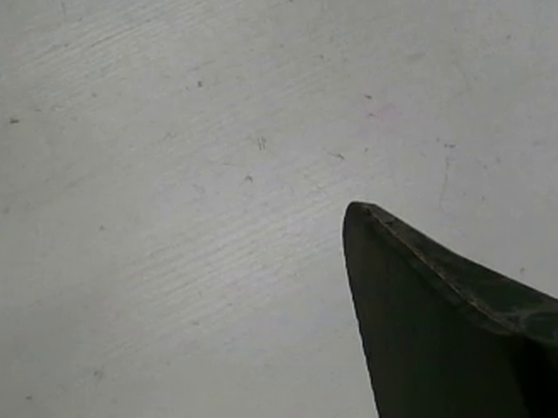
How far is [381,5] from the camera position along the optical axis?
365mm

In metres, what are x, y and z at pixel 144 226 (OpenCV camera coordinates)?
(-0.068, 0.009, 0.329)

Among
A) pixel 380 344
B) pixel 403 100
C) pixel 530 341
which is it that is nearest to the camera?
pixel 530 341

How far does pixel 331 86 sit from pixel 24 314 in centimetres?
19.6

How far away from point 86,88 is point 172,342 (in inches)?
5.34

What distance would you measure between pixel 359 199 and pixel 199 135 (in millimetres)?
96

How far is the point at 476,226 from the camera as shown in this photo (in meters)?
0.398

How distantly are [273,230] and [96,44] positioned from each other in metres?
0.132

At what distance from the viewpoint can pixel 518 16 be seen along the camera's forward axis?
1.301 feet

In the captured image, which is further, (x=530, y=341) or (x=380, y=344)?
(x=380, y=344)

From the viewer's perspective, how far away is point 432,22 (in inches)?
14.85

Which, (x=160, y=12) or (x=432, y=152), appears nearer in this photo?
(x=160, y=12)

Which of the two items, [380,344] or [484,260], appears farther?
[484,260]

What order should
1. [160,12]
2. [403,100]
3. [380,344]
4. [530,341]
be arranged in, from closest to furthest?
[530,341] → [380,344] → [160,12] → [403,100]

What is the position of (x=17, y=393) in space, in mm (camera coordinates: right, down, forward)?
(-126, 90, 315)

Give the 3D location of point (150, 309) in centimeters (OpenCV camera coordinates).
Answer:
(-6.5, 5.0, 33.5)

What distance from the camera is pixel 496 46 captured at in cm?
39.3

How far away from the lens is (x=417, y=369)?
10.9 cm

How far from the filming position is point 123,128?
1.055ft

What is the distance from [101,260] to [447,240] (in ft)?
0.635

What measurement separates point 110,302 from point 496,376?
0.269m

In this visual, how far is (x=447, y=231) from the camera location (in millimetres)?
391

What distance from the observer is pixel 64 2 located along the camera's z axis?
305 millimetres
